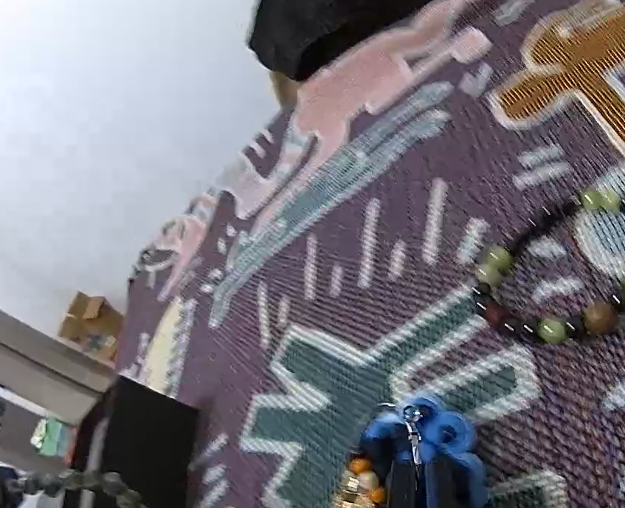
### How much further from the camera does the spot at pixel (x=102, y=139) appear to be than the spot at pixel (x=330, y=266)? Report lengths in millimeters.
The spot at pixel (x=102, y=139) sits 1567 millimeters further back.

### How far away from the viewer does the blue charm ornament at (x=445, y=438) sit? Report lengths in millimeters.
It's roughly 121 millimeters from the lens.

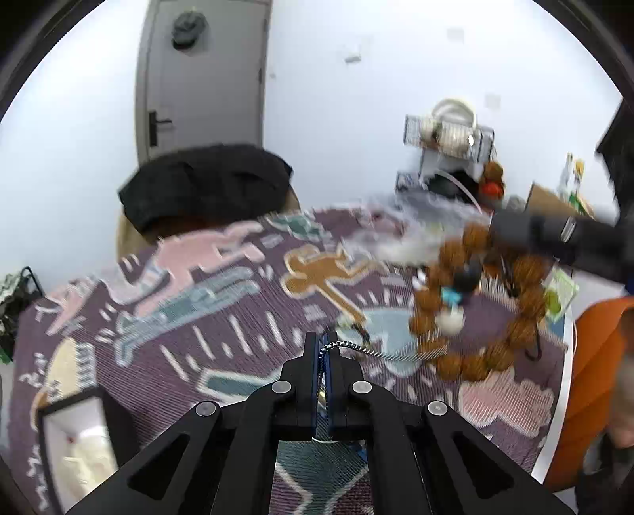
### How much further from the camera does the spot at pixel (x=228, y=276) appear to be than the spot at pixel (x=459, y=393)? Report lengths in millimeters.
The spot at pixel (x=228, y=276) sits 148 millimeters further back.

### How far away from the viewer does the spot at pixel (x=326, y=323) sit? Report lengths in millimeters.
It's roughly 293 millimeters from the lens.

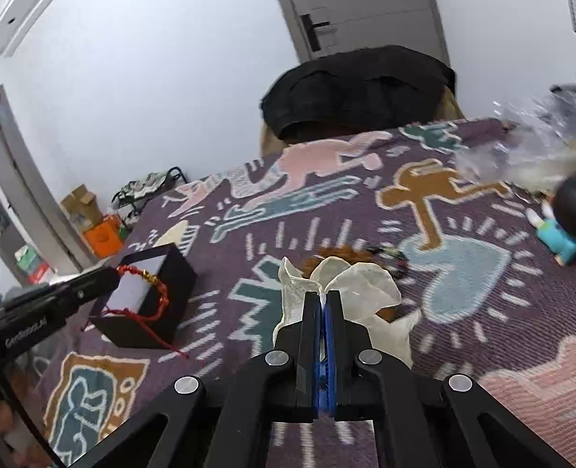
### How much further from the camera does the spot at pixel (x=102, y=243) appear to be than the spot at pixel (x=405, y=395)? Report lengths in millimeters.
The spot at pixel (x=102, y=243) sits 2272 millimeters further back.

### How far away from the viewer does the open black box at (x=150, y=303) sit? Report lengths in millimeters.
It's roughly 276 millimeters from the lens.

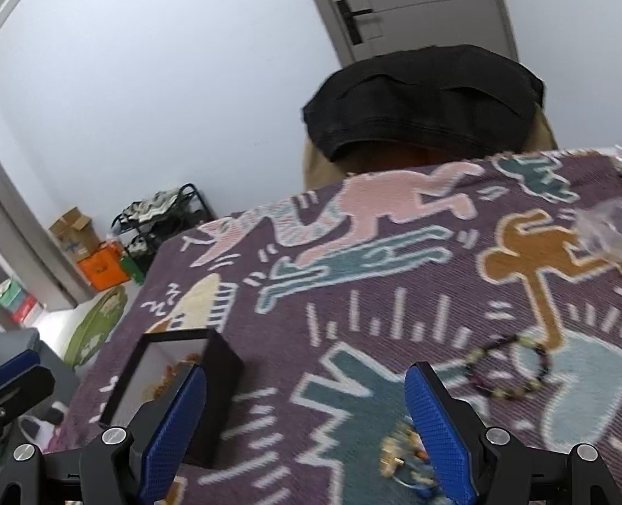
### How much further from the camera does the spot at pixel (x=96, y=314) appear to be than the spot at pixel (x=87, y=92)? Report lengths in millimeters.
The spot at pixel (x=96, y=314) sits 570 millimeters further back.

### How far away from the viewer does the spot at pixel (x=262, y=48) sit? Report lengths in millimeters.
It's roughly 1431 millimeters from the lens.

